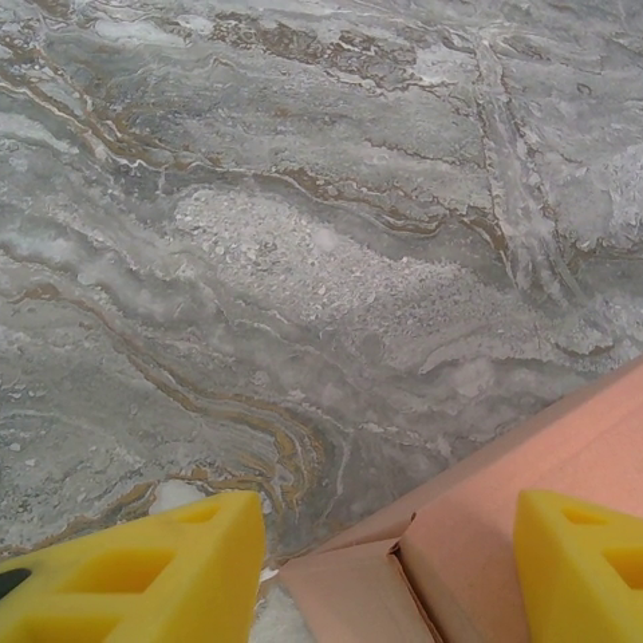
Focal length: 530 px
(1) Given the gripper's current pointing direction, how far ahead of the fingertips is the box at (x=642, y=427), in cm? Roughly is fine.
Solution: Roughly 3 centimetres.
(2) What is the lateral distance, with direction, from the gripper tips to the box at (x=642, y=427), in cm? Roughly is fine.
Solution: Right: 6 centimetres.
